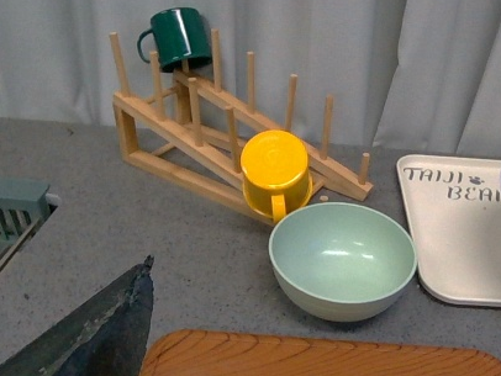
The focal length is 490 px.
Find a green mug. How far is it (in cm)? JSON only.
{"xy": [178, 32], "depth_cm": 63.9}
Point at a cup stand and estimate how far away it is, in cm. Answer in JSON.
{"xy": [202, 146], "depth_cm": 57.9}
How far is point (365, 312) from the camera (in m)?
0.420
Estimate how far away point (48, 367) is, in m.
0.069
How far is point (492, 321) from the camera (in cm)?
46.9
